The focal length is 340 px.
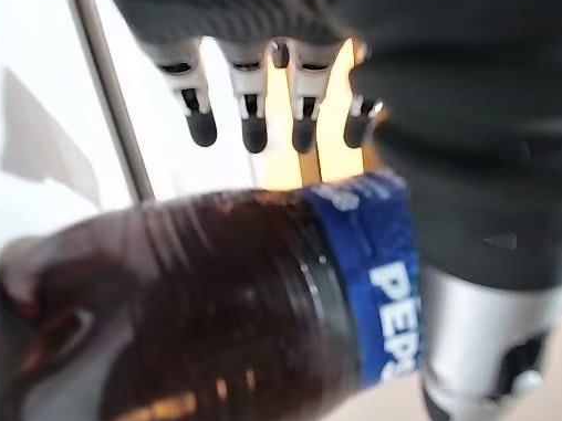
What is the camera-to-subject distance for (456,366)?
71 millimetres

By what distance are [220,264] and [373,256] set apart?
3.8cm

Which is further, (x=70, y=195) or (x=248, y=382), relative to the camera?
(x=70, y=195)

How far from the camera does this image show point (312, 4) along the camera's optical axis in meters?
0.066

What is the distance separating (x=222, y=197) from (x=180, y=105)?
0.058 metres

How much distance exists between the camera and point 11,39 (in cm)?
16.2

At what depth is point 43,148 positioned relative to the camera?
15.9 cm

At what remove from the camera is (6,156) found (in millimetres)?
128

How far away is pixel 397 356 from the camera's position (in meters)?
0.087

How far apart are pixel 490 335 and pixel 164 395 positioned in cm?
6.8

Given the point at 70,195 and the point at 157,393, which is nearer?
the point at 157,393

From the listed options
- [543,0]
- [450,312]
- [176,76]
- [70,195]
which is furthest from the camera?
[70,195]

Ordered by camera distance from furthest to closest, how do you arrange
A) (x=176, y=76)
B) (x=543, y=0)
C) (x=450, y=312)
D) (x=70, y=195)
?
(x=70, y=195) → (x=176, y=76) → (x=450, y=312) → (x=543, y=0)

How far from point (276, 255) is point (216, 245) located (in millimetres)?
15

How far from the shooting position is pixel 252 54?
12.2cm

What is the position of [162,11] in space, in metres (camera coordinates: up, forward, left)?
(0.041, 0.078, 0.024)

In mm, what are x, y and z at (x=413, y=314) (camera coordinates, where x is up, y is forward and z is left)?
(-27, 85, -34)

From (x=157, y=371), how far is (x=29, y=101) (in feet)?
0.476

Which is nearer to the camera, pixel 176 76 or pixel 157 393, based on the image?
pixel 157 393

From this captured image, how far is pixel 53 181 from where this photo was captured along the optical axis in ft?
0.521

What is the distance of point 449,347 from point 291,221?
0.156 ft

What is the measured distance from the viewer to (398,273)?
0.282 feet

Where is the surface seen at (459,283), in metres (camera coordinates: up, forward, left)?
(-0.014, 0.063, -0.034)
